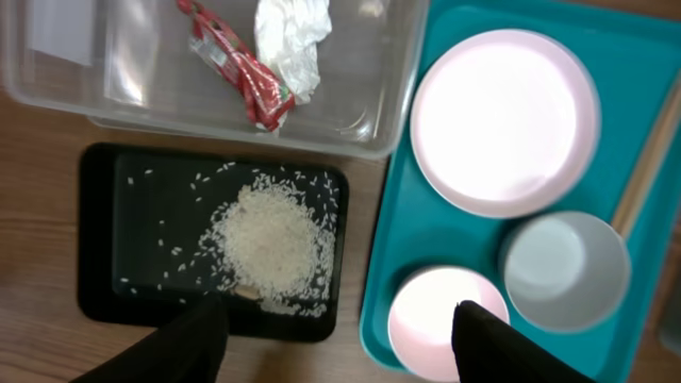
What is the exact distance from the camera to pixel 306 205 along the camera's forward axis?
1.239 feet

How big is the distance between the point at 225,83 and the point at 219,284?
0.220m

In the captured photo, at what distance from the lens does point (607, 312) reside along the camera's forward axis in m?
0.335

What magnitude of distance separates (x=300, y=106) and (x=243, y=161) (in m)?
0.085

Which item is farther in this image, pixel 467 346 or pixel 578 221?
pixel 578 221

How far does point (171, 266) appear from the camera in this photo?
0.388 meters

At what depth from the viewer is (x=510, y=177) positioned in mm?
367

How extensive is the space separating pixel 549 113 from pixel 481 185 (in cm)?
10.1

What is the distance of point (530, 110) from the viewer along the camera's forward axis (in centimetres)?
35.8

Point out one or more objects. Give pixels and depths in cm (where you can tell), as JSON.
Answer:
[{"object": "pale bowl", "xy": [564, 265], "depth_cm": 37.8}, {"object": "small plate", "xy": [442, 330], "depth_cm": 38.7}, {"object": "clear tub", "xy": [351, 106]}, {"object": "teal tray", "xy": [409, 239], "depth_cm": 38.1}, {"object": "rice grains", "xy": [272, 239], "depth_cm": 37.8}, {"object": "large plate", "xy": [507, 121], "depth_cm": 36.1}]

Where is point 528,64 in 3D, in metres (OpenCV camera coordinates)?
(0.190, -0.130, 0.348)

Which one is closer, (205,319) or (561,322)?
(205,319)

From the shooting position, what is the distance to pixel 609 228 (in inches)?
12.91

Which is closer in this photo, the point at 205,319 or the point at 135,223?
the point at 205,319

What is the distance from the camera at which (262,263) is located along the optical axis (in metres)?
0.384

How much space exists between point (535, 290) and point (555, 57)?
24.6 centimetres

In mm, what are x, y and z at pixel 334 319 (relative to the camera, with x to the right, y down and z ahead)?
(-8, 141, 384)

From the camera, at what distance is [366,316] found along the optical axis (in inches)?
15.25
